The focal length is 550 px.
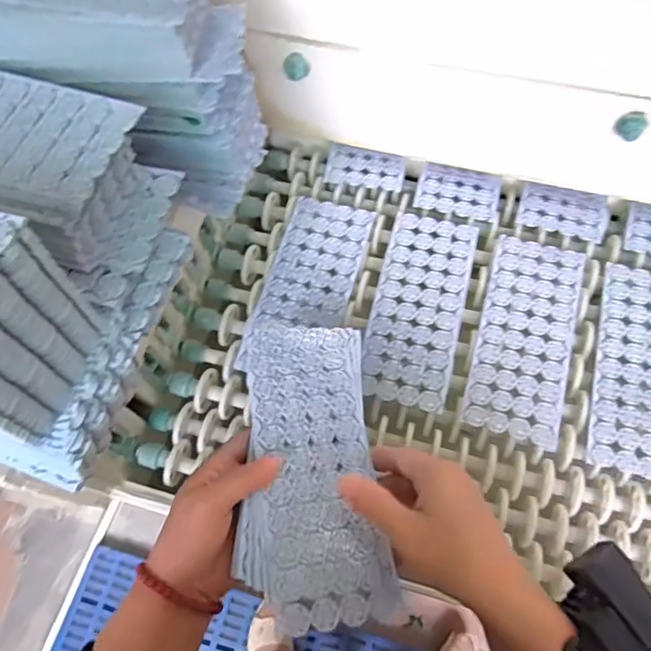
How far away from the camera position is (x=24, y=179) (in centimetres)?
33.0

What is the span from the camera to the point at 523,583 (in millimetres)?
309

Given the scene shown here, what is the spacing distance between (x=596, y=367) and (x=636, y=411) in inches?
1.92

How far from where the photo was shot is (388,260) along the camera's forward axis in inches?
21.71

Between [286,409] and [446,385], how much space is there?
158mm

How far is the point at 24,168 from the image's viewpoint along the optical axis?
1.092ft

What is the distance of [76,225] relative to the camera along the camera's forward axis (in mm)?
332

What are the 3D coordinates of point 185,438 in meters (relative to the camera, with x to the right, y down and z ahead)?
(-0.128, 0.103, 0.508)

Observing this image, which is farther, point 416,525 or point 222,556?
point 222,556

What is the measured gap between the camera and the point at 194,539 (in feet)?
1.173

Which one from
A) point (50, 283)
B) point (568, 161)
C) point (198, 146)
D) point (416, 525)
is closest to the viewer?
point (50, 283)

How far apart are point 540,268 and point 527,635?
34.5cm

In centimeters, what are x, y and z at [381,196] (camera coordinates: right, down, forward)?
(6.0, -13.9, 59.7)

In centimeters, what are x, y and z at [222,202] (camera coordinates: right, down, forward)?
(-9.2, -11.0, 49.5)

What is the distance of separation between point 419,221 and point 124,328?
330 mm

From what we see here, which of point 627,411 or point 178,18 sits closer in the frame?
point 178,18

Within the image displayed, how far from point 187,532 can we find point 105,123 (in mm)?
265

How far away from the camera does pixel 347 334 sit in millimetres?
472

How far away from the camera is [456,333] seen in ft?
1.697

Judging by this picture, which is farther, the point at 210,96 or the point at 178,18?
the point at 210,96

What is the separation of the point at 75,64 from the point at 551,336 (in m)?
0.446

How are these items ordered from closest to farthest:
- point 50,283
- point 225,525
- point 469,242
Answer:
point 50,283 < point 225,525 < point 469,242

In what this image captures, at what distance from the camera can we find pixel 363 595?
356mm
